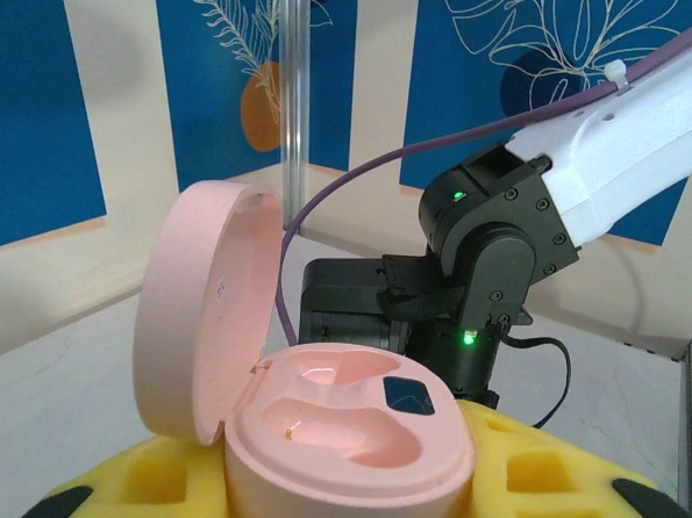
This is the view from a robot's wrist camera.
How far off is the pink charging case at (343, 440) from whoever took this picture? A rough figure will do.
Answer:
approx. 71 millimeters
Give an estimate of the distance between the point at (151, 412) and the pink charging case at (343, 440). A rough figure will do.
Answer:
approx. 29 millimeters
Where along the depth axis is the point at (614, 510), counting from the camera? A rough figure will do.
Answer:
approx. 59 millimeters
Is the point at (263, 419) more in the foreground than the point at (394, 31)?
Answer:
yes
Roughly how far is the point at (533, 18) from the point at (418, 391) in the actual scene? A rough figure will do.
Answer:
approx. 701 millimeters
